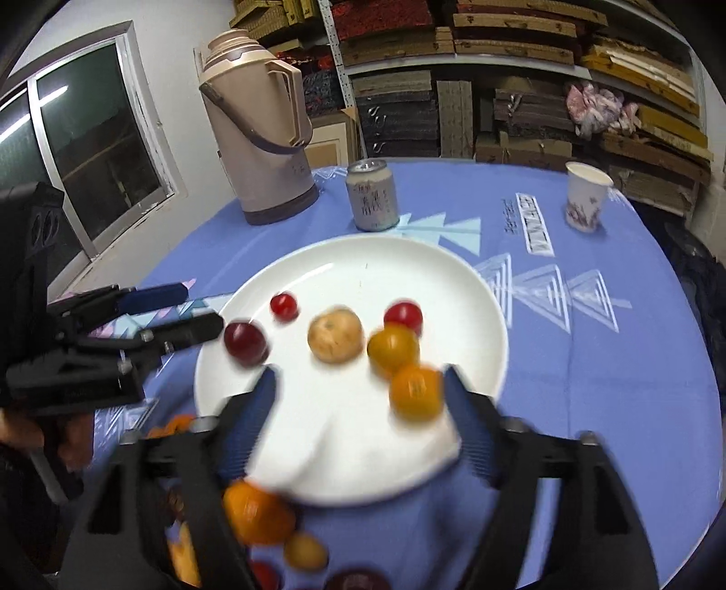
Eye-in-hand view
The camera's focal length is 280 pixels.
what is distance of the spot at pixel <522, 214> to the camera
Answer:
0.343 meters.
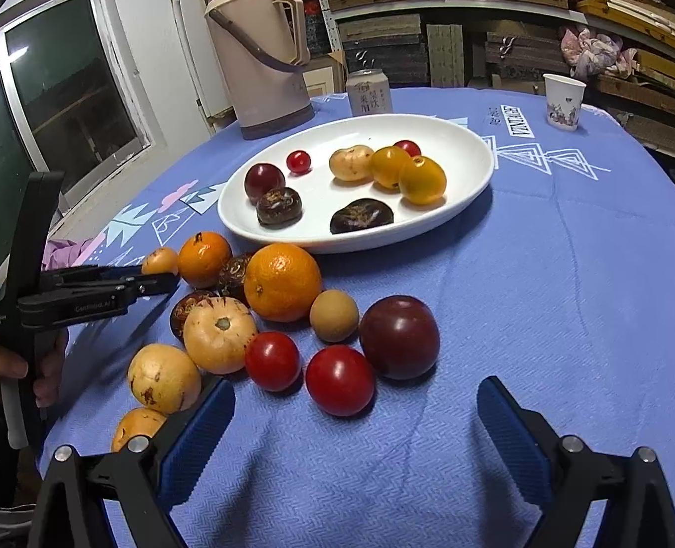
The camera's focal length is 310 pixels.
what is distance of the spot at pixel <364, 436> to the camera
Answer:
0.127 meters.
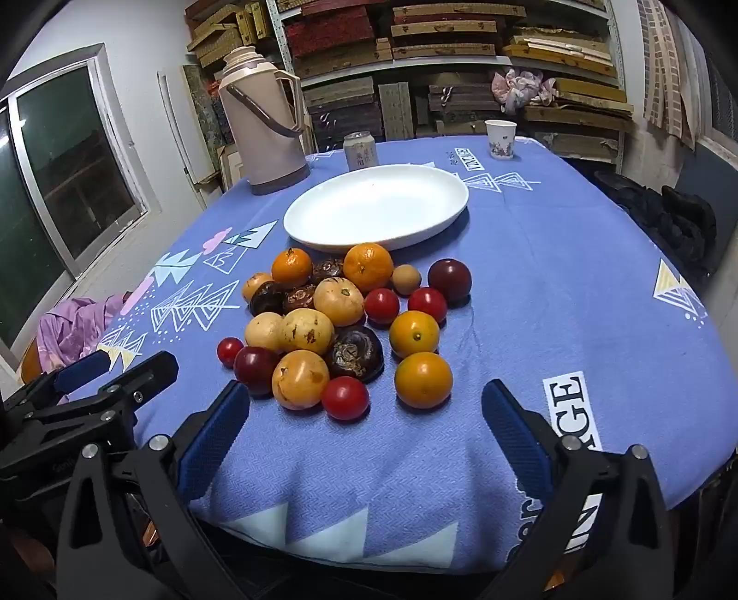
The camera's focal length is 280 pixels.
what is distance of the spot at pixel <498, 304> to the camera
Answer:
0.235 meters.
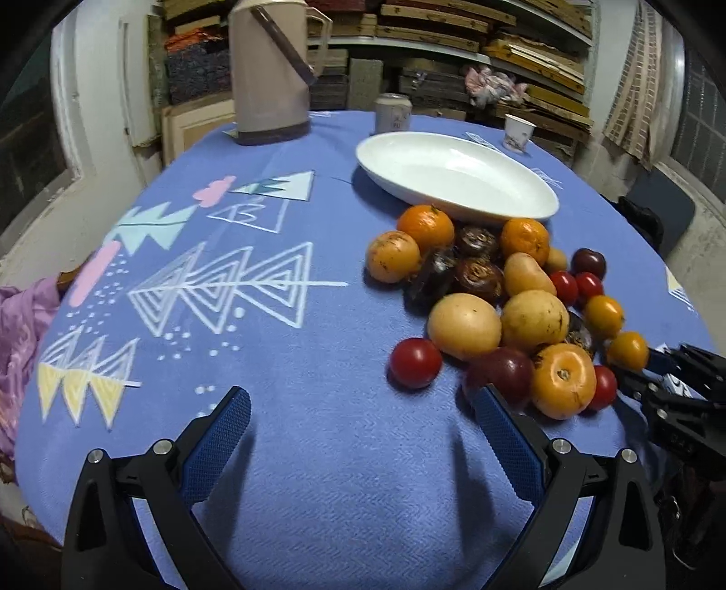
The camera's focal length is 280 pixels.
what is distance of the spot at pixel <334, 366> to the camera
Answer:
0.154 meters.
